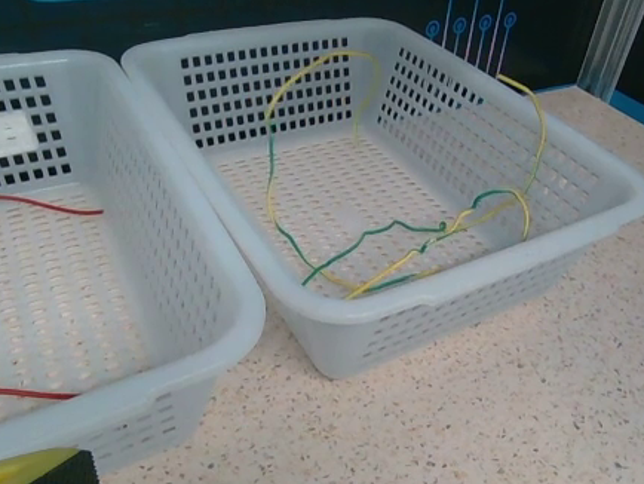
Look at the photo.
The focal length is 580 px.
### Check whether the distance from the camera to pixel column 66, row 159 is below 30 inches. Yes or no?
yes

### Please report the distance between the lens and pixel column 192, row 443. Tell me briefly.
Around 12.8 inches.

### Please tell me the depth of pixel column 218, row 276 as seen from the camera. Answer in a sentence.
It's roughly 11.2 inches from the lens.

